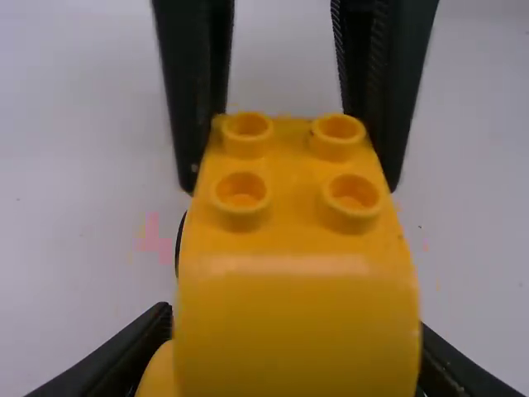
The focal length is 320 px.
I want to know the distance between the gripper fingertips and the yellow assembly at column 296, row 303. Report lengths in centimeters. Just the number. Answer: 5.5
